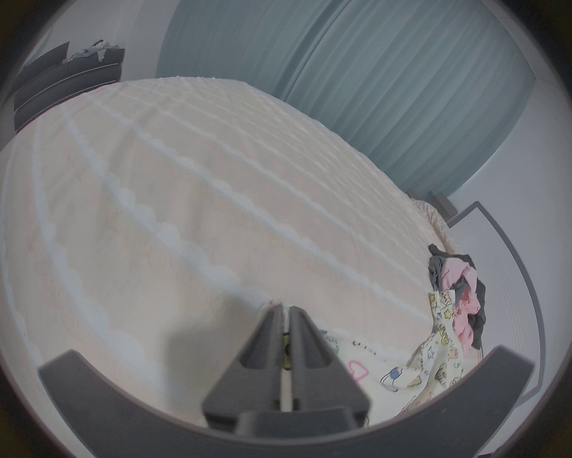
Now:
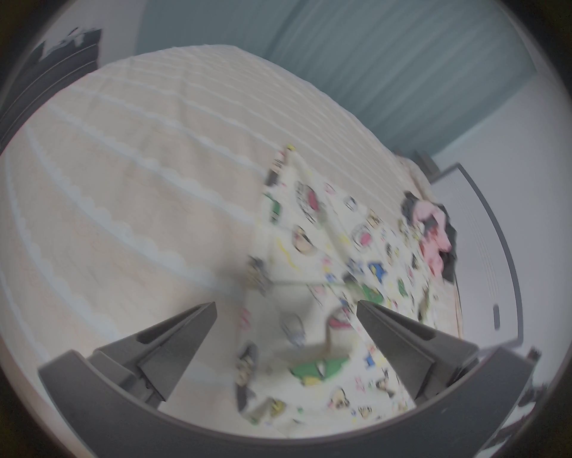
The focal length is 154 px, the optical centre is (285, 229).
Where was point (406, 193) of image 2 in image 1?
[430, 248]
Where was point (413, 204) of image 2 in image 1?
[442, 266]
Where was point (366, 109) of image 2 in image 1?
[379, 151]
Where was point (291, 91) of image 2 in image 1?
[295, 128]
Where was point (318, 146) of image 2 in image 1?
[323, 197]
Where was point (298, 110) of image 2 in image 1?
[300, 148]
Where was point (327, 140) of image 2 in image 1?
[336, 188]
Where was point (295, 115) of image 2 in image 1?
[293, 154]
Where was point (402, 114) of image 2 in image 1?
[416, 153]
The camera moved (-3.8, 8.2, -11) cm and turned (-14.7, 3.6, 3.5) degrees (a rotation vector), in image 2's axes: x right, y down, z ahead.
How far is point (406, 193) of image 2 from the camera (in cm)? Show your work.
Same point in image 1: (430, 248)
Lens distortion: too large to triangulate
Depth ≈ 60.1 cm
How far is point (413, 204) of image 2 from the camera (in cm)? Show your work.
Same point in image 1: (442, 266)
Lens distortion: too large to triangulate
Depth ≈ 48.6 cm
